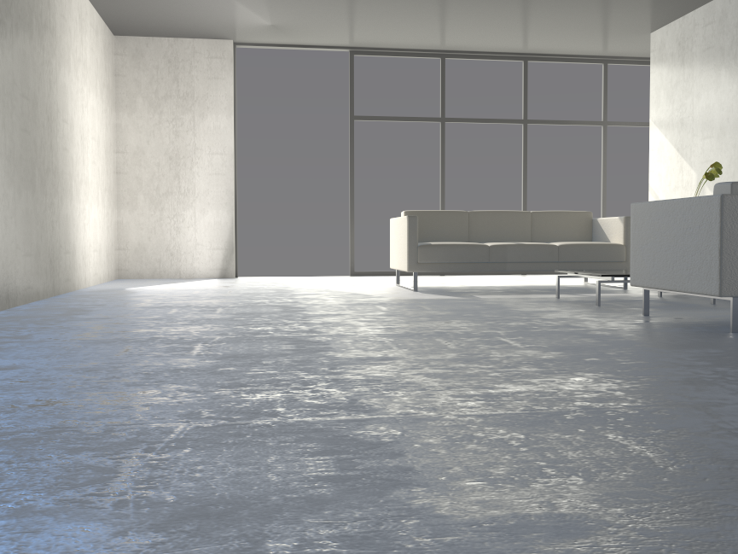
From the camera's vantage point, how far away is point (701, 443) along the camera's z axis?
149cm

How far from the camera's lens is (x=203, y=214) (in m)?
7.95

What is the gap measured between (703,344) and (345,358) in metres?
1.40

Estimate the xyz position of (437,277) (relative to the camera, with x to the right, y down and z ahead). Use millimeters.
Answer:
(741, 0, 8209)

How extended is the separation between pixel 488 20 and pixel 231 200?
3.17m

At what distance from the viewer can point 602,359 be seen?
99.5 inches

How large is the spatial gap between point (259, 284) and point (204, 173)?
1749mm

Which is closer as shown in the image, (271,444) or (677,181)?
(271,444)

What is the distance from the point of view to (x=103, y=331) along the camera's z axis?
334 cm

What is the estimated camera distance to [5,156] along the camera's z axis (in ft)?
14.5

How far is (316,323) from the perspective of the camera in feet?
11.9

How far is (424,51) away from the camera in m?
8.32

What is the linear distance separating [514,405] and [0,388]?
4.49ft

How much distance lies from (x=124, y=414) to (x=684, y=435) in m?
1.22

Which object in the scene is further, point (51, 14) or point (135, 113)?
point (135, 113)

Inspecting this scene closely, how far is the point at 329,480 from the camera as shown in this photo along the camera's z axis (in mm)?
1268

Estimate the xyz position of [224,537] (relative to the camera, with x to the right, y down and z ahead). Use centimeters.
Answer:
(-19, 35, 103)

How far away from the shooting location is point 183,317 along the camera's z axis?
396cm

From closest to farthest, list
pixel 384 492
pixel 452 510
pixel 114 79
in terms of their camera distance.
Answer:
pixel 452 510, pixel 384 492, pixel 114 79

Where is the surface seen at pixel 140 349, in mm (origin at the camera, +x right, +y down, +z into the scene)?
(-840, 266, 2788)

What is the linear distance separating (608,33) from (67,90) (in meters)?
5.22

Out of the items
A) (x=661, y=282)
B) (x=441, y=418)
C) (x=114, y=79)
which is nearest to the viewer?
(x=441, y=418)
